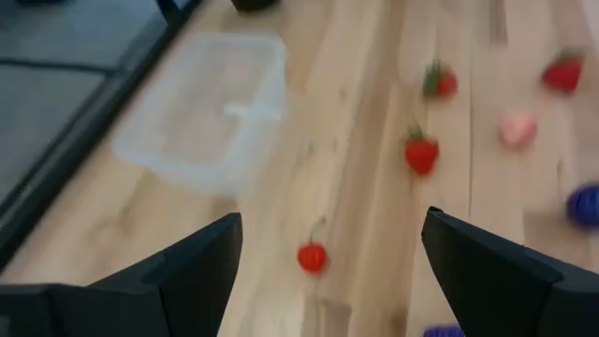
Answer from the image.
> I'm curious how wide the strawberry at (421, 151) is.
Close to 3.5 cm.
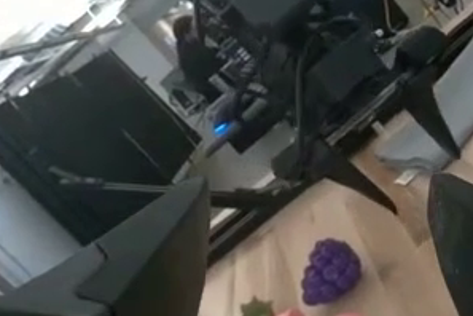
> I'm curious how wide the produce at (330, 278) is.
Close to 5.1 cm.
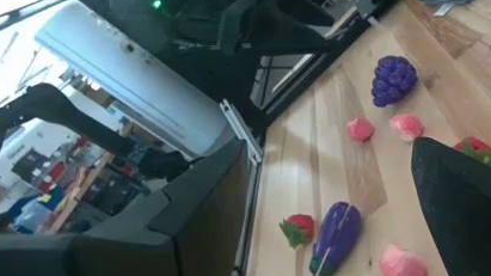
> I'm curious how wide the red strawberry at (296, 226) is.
Close to 3.4 cm.
